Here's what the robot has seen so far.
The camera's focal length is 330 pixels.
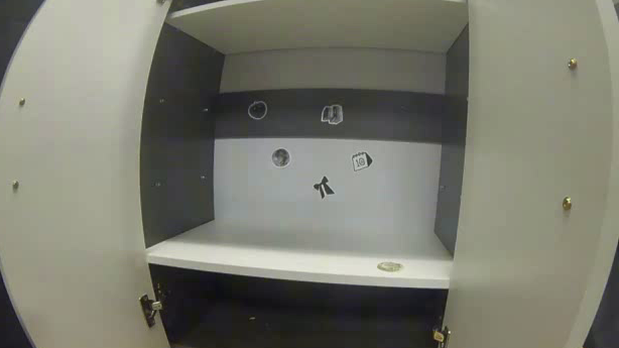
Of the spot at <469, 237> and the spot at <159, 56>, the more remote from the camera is the spot at <159, 56>.
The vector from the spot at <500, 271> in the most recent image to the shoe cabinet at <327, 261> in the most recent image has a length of 26 cm.
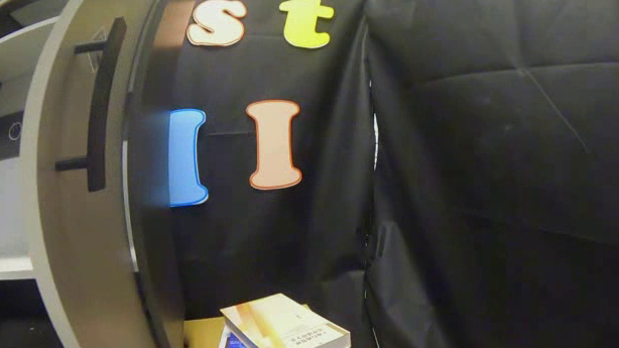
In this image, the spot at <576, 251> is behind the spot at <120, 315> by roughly 16 cm.
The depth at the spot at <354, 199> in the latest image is 104 cm.
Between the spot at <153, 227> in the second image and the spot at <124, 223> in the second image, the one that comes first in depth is the spot at <124, 223> in the second image.
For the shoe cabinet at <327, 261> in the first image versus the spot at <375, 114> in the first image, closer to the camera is the shoe cabinet at <327, 261> in the first image.
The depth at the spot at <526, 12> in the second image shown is 53 cm.
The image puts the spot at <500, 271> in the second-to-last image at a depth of 21 cm.
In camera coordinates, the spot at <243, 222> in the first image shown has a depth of 70 cm.
